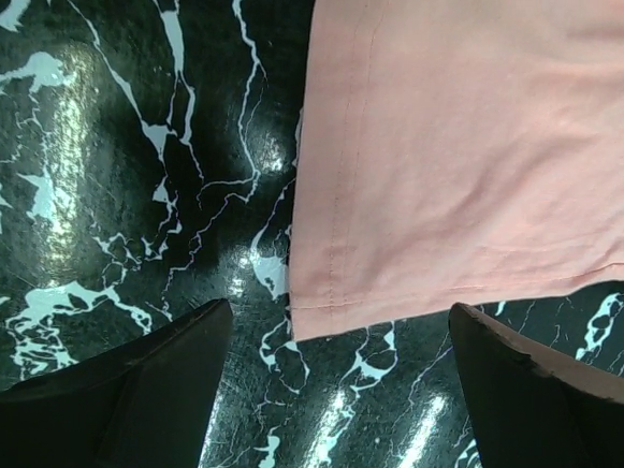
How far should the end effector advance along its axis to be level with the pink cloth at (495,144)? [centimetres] 7.8 centimetres in the pointing direction.
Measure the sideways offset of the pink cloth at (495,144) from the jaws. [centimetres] 6.8 centimetres to the right to line up with the pink cloth at (495,144).
